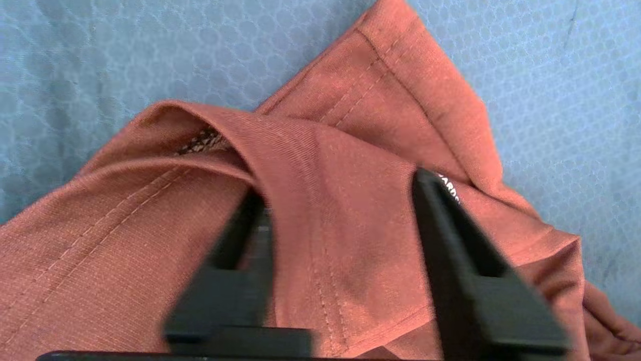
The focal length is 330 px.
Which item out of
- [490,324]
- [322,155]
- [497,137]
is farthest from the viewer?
[497,137]

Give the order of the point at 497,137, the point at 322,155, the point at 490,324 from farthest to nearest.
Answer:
the point at 497,137, the point at 322,155, the point at 490,324

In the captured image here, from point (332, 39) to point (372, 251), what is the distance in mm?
92

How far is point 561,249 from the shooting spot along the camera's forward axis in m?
0.170

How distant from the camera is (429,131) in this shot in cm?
14.7

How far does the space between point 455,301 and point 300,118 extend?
3.42 inches

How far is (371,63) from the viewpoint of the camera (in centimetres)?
13.4

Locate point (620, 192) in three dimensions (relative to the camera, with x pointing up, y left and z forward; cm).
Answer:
(-0.6, -20.3, 22.0)

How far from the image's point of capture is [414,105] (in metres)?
0.143

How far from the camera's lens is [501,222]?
0.507ft

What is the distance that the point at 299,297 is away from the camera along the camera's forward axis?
13.0 cm

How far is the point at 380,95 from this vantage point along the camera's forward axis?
13.8cm

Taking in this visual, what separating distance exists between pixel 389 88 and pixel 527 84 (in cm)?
10.6

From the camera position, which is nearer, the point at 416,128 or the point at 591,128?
the point at 416,128

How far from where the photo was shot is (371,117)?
0.456ft

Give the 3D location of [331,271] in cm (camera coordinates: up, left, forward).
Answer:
(-3.6, -0.4, 13.5)

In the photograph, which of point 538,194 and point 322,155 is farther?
point 538,194

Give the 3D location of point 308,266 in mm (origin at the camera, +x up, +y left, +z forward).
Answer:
(-33, 5, 128)

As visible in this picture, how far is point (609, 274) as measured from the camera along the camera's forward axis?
8.75 inches

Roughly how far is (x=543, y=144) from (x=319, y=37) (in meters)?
0.154

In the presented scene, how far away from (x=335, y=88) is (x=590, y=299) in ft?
0.614

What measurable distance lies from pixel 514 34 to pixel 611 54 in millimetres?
84

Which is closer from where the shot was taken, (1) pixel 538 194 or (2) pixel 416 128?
(2) pixel 416 128
